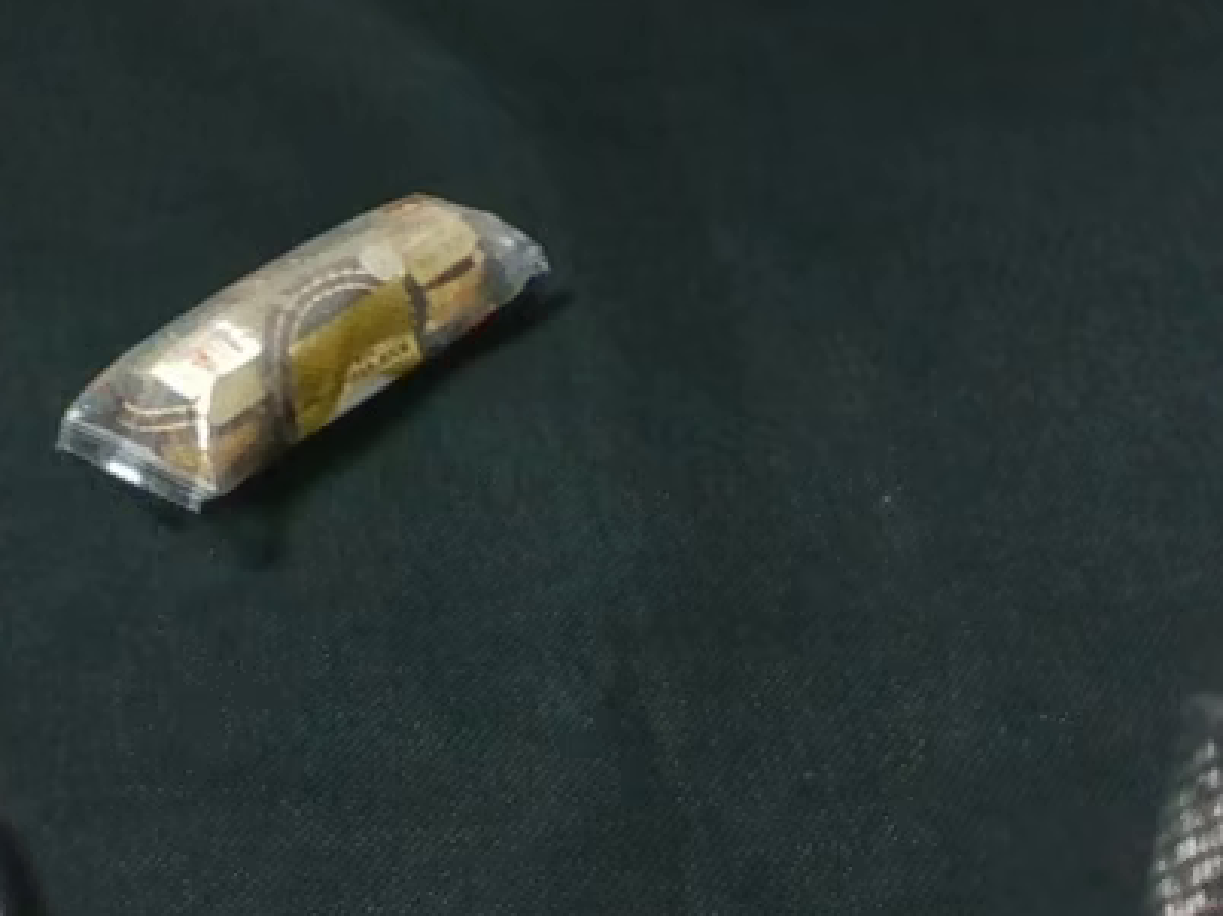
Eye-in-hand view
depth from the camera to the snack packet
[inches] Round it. 19
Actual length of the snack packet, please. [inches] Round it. 5
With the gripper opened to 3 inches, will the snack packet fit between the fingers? yes
